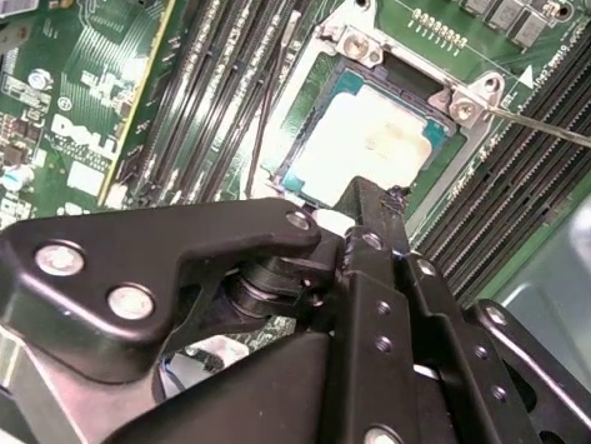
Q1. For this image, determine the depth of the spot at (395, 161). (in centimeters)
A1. Approximately 18.9 centimeters.

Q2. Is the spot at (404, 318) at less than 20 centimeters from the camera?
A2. Yes.

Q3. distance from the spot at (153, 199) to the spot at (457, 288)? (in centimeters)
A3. Approximately 13.9 centimeters.

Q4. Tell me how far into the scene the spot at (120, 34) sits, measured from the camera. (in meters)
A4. Approximately 0.185 meters.

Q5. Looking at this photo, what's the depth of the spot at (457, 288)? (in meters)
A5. Approximately 0.221 meters.

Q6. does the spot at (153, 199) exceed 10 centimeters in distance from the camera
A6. Yes.

